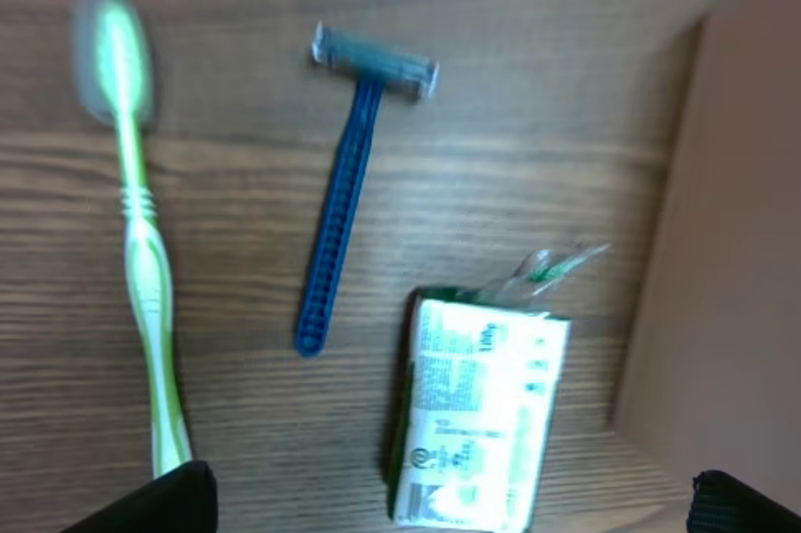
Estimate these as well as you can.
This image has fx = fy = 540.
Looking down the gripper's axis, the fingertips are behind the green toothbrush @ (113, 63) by 0.107 m.
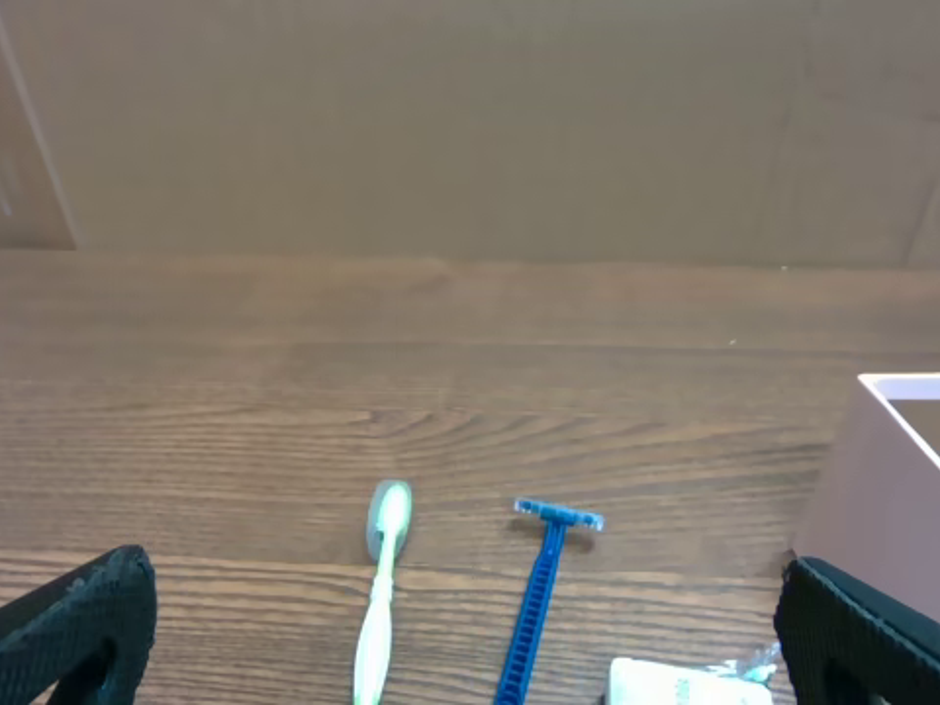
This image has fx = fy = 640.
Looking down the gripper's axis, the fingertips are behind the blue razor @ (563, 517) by 0.172 m.
